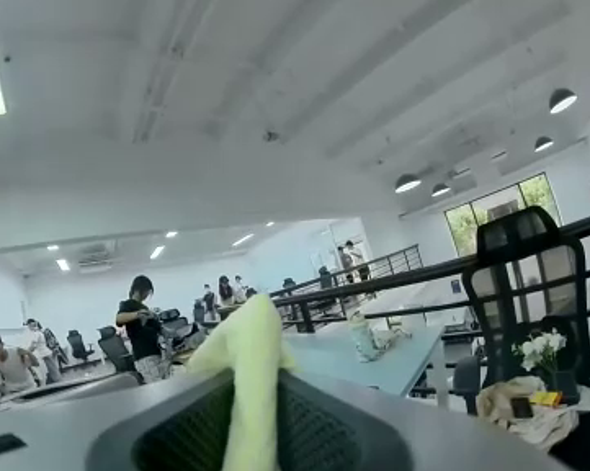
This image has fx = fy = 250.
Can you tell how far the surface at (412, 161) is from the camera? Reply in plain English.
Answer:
6.13 m from the camera.
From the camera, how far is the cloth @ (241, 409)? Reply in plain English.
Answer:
The camera is 0.08 m from the cloth @ (241, 409).
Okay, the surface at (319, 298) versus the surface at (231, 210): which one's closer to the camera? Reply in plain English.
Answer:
It looks like the surface at (319, 298) is nearer.
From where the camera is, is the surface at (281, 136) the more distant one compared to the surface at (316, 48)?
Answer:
Yes
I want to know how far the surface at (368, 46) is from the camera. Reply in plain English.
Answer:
Roughly 2.94 m.
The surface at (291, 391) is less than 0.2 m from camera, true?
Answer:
Yes
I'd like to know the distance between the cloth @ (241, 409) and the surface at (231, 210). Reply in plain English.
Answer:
approx 3.57 m
